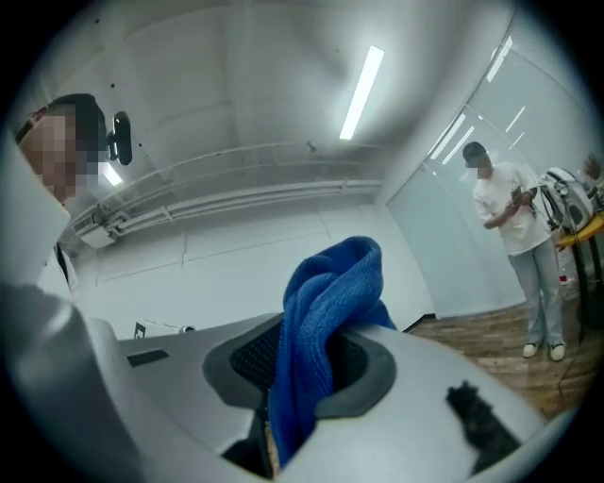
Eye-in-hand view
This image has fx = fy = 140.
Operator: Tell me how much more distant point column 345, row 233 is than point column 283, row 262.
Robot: 1.3 feet
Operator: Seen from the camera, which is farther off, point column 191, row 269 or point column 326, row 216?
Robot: point column 326, row 216
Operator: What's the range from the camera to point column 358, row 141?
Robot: 8.6 feet
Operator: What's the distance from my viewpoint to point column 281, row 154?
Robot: 8.5 feet
